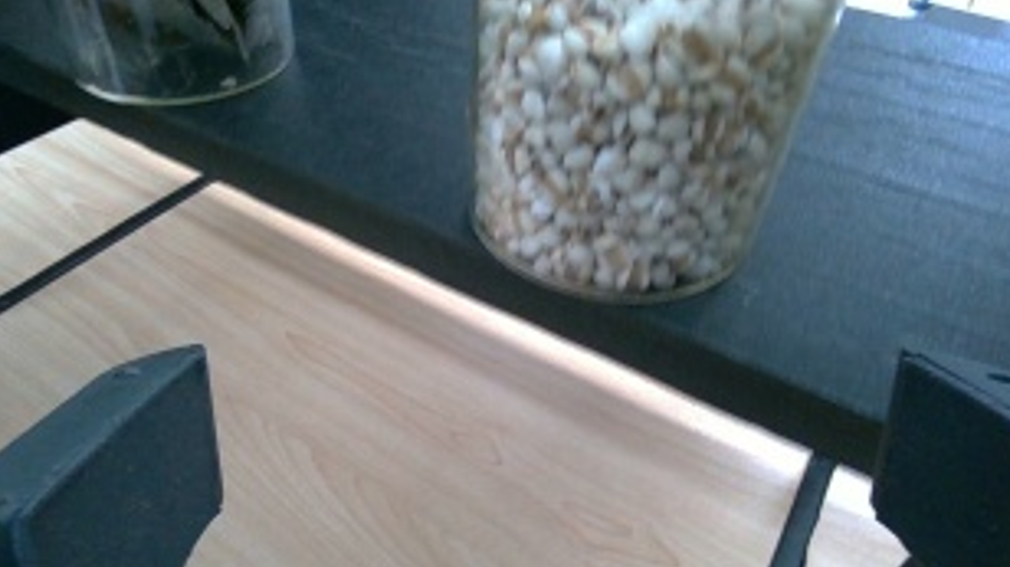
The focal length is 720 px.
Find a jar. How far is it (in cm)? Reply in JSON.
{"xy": [654, 40], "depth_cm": 11.6}
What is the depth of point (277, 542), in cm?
33.7
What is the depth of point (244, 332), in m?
0.43
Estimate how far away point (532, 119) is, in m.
0.13
